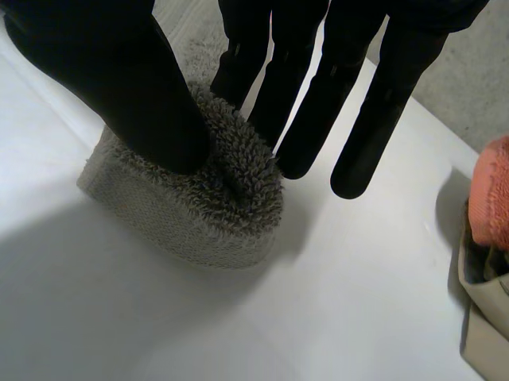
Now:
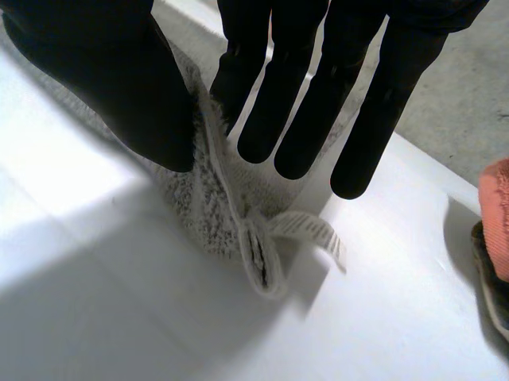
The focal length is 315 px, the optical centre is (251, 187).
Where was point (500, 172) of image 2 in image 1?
[502, 146]
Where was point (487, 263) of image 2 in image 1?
[470, 230]
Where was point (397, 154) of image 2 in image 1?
[409, 121]
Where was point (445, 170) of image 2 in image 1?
[458, 141]
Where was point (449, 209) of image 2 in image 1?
[450, 179]
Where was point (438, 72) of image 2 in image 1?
[468, 38]
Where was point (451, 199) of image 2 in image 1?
[454, 170]
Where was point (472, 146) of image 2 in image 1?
[490, 119]
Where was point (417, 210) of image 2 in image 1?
[415, 176]
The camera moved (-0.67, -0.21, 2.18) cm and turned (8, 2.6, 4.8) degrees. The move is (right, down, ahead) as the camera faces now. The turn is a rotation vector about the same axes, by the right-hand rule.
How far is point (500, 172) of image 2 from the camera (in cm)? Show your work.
In image 1: (502, 146)
Lens distortion: small
Without the rotation = (502, 146) rotated by (-8, -2.6, -4.8) degrees = (474, 172)
Parallax in x = 474 − 500 = -26 px
Pixels from centre = 474 − 251 = 223 px
Depth = (focal length × move right − pixels from centre × move ahead) / parallax = (315 × (-0.67) − 223 × 2.18) / (-26) = (-211.05 − 486.14) / (-26) = -697.19 / (-26) = 26.8 cm
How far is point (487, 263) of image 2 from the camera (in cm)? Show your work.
In image 1: (470, 230)
Lens distortion: small
Without the rotation = (470, 230) rotated by (-8, -2.6, -4.8) degrees = (459, 256)
Parallax in x = 459 − 487 = -28 px
Pixels from centre = 459 − 251 = 208 px
Depth = (focal length × move right − pixels from centre × move ahead) / parallax = (315 × (-0.67) − 208 × 2.18) / (-28) = (-211.05 − 453.44) / (-28) = -664.49 / (-28) = 23.7 cm
